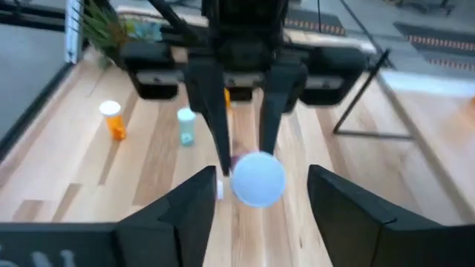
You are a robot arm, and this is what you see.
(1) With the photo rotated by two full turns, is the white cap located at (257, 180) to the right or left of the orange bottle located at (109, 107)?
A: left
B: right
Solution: B: right
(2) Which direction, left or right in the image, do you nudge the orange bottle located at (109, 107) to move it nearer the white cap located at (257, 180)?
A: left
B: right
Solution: B: right
